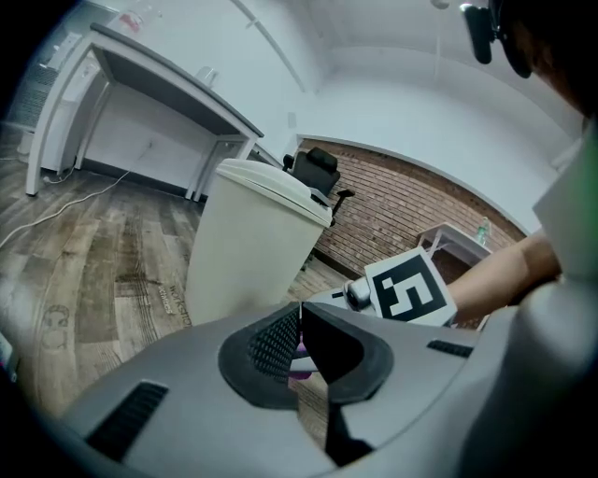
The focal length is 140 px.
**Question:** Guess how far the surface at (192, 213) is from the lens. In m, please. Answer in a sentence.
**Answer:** Its depth is about 0.964m.

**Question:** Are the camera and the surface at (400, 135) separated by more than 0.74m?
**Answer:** yes

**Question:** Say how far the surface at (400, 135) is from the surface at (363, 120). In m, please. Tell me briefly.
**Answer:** Just about 0.485m.

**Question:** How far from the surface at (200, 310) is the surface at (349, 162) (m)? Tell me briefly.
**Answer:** 1.843m or so.

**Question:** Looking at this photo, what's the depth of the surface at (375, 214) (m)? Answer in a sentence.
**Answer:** It's 1.359m away.

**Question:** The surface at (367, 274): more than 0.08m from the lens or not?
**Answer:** yes

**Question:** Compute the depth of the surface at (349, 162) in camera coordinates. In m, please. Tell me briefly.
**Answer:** Maybe 1.539m.

